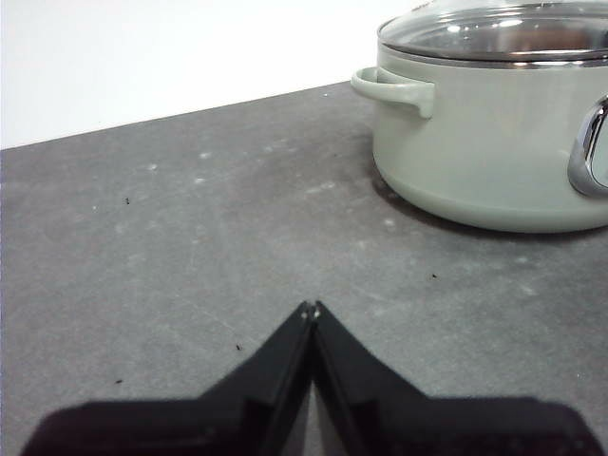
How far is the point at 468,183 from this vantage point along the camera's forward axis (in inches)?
12.11

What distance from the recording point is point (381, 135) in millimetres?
365

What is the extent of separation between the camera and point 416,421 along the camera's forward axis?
0.175 ft

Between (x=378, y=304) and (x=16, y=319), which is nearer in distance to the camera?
(x=378, y=304)

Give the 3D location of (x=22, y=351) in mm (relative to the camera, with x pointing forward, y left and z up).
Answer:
(286, 191, -82)

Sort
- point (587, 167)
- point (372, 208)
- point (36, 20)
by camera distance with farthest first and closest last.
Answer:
point (36, 20)
point (372, 208)
point (587, 167)

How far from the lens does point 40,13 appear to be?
1.866 ft

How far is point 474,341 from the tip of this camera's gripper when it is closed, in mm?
164

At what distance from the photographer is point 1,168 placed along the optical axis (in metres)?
0.567

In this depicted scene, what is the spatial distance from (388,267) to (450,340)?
0.077 metres

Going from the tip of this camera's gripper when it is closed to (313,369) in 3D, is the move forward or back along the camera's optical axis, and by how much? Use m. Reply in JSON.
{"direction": "back", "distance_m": 0.020}

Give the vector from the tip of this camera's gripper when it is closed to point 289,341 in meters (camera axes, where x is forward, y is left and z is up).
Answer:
(-0.031, 0.005, 0.000)

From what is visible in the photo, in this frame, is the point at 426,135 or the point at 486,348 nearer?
the point at 486,348

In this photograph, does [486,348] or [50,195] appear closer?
[486,348]

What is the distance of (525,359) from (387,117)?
199 mm

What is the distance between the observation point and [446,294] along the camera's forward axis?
0.292 m

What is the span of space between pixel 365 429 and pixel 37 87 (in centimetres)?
71.2

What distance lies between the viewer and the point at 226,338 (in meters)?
0.278

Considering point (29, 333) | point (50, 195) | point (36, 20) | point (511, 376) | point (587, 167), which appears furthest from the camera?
point (36, 20)

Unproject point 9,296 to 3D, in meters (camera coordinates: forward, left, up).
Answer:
(0.337, 0.234, -0.053)

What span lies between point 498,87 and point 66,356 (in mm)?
321

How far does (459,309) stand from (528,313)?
0.041 meters

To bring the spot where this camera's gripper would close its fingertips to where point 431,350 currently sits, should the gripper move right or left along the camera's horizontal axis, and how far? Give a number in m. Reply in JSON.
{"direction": "right", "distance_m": 0.071}

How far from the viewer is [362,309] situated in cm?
28.8

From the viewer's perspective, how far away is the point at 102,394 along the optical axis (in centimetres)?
25.1

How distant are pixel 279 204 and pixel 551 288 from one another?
0.237 m

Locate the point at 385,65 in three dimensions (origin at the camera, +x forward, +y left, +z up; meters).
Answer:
(0.332, -0.057, 0.125)
